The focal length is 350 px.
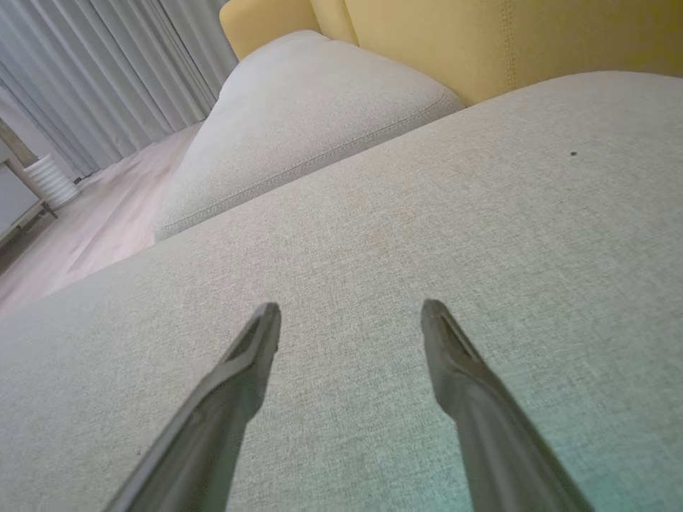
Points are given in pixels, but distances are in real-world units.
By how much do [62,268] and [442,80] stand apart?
1.92 metres

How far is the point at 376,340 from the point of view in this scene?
16.8 centimetres

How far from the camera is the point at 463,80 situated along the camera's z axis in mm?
574

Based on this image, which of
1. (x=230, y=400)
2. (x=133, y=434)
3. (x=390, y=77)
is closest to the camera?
(x=230, y=400)

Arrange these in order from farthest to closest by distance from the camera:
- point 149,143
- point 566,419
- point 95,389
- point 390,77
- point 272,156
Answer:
point 149,143 > point 390,77 > point 272,156 > point 95,389 > point 566,419

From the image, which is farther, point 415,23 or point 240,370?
point 415,23

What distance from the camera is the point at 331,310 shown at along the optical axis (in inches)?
7.59

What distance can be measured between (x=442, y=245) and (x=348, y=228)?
73mm

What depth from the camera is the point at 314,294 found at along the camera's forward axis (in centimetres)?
20.8

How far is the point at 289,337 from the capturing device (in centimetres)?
18.8

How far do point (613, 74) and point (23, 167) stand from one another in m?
3.62

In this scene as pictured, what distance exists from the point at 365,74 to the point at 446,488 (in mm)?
726

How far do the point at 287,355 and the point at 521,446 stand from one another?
0.14 m

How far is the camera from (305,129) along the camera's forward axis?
57.8 cm

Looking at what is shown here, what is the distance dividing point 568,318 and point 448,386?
3.86 inches

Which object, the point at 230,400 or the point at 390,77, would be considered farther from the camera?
the point at 390,77

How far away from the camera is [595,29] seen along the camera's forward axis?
0.44m

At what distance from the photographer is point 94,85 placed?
124.63 inches

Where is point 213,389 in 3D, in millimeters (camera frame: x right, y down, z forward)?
(-28, 29, 75)

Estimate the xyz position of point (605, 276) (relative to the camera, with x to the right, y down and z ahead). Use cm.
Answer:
(11.8, 0.9, 15.3)

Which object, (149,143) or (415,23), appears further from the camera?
(149,143)

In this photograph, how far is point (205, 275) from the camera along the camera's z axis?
0.890 ft

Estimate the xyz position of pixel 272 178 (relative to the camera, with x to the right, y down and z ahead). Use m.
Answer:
(-0.105, -0.116, 0.545)
